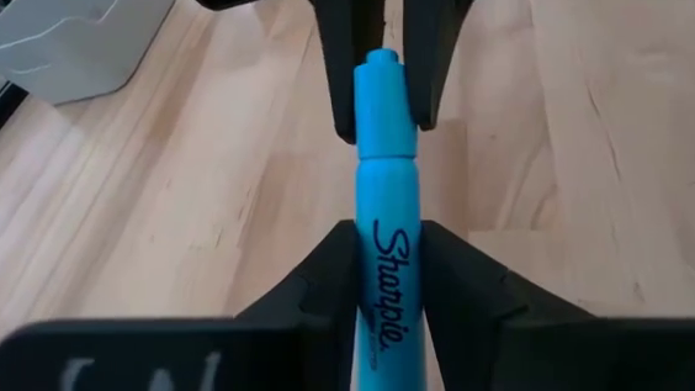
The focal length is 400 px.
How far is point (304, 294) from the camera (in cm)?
6.7
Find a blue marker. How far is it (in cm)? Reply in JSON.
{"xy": [391, 342], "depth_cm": 9.1}
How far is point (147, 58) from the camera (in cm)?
44.6
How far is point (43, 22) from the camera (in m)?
0.47
